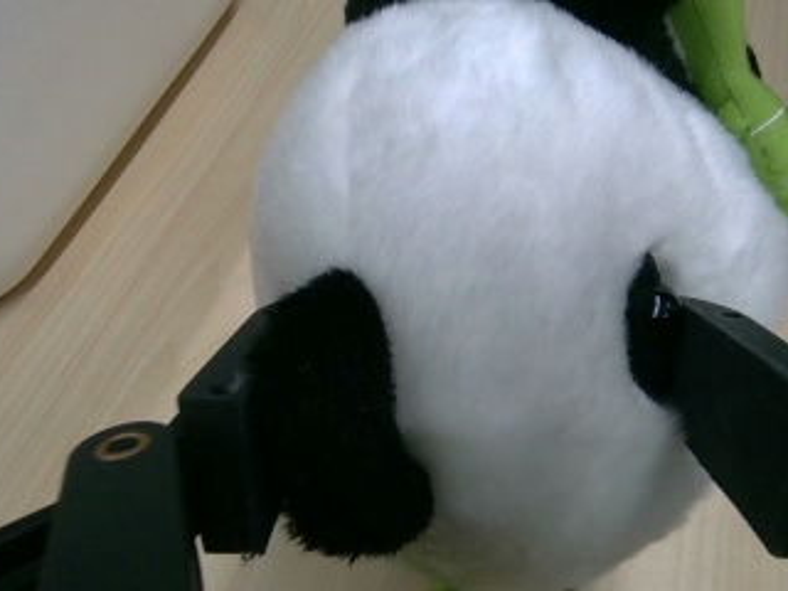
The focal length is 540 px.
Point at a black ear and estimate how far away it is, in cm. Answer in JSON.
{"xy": [348, 476], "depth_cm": 7.3}
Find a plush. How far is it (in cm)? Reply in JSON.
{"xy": [501, 153], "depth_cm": 7.4}
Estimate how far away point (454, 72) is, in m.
0.076
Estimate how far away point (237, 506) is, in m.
0.070
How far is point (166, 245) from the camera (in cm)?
23.3
